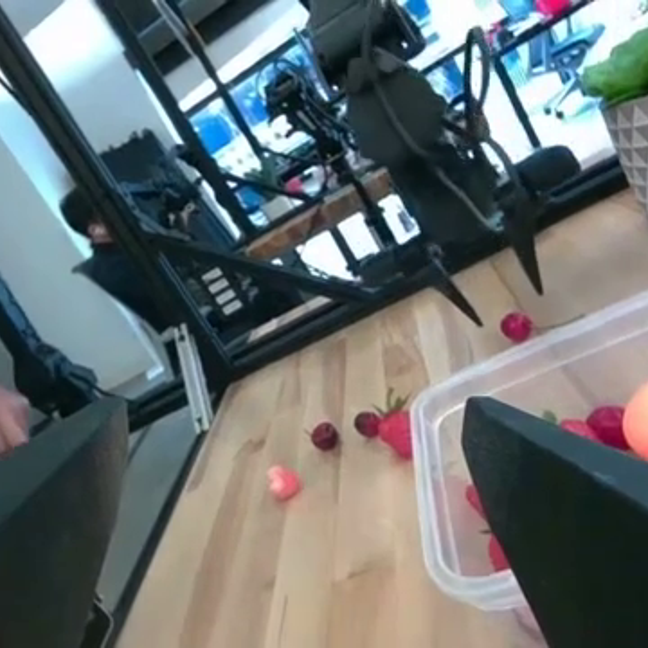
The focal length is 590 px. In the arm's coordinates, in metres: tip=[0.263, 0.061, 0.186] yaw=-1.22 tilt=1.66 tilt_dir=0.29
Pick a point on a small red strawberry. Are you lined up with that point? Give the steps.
Small red strawberry: at (364, 420)
Spot straight below the gripper: below the image
Error right in the image ≈ -0.011 m
Error up in the image ≈ 0.352 m
Image right, in the arm's axes = (cos(yaw), sin(yaw)) = (cos(-1.22), sin(-1.22)) = (0.344, -0.939)
Image up, in the arm's axes = (-sin(yaw), cos(yaw)) = (0.939, 0.344)
Move = error right × image right + error up × image up = -0.011 × (0.344, -0.939) + 0.352 × (0.939, 0.344) = (0.327, 0.131) m
New position = tip + move = (0.263, 0.061) + (0.327, 0.131) = (0.590, 0.192) m
Length of the move = √(0.327² + 0.131²) = 0.352 m
Lined up (within 0.02 m)? 0.352 ≥ 0.02, so no
